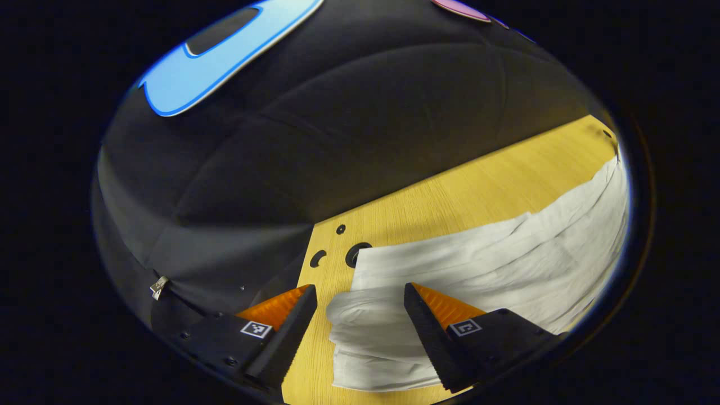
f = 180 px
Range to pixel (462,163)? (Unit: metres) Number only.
0.320
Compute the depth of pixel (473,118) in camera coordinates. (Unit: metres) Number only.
0.205
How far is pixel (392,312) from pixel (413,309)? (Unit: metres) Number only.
0.087
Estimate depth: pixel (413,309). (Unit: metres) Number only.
0.109
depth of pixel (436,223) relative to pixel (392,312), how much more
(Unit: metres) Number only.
0.088
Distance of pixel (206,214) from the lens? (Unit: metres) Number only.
0.303
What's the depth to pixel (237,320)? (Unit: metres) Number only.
0.060
